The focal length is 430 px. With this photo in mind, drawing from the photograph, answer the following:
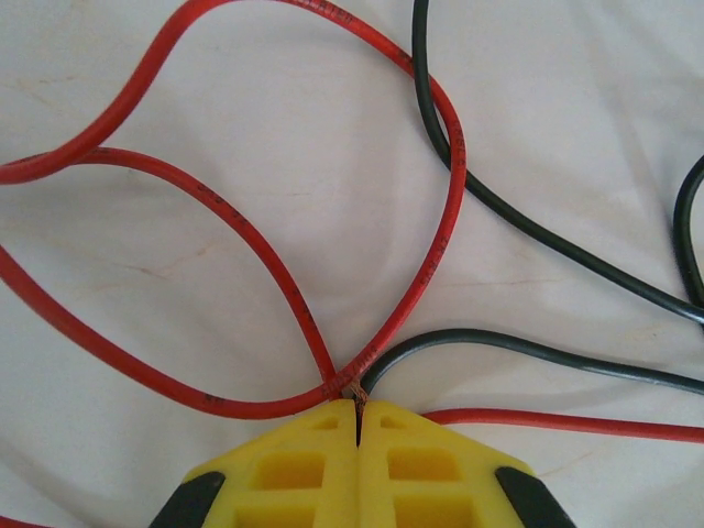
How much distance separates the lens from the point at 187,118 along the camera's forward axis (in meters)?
0.10

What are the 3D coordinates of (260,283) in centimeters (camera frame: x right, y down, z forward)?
(-2.1, 0.4, 9.7)

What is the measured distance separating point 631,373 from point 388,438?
6.3 cm

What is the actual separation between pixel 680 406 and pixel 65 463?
0.460ft

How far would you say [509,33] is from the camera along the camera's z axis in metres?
0.10

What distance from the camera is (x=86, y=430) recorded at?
0.311 feet

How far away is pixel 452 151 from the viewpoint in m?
0.10

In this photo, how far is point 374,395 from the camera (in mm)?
97

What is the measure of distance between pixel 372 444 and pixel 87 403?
66 mm

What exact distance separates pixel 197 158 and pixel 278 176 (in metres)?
0.02

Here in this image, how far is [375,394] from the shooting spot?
0.319 ft

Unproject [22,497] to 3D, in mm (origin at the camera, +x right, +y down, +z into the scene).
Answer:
(-72, 51, 94)

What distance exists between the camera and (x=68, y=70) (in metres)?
0.10

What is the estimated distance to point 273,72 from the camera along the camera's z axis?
9.9 cm
